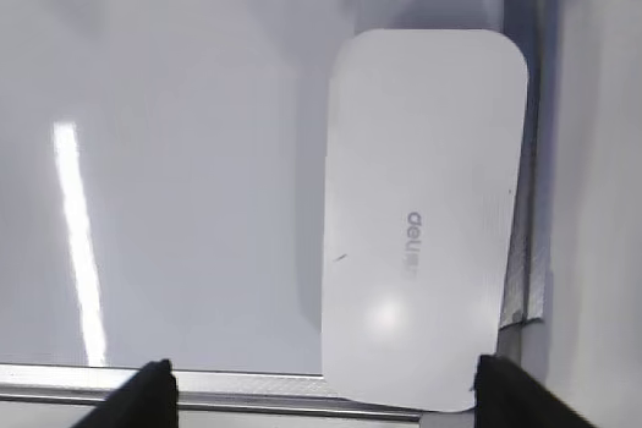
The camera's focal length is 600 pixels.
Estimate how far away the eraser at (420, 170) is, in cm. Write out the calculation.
Real span ≈ 13.4 cm
Edges: (399, 407), (434, 29)
Apparent span = √((434 - 399)² + (407 - 29)²) = 380 px
Distance = focal length × real span / apparent span = 600 × 13.4 / 380 = 21.2 cm
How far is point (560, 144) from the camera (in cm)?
22.3
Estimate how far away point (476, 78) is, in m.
0.192
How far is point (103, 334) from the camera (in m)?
0.272
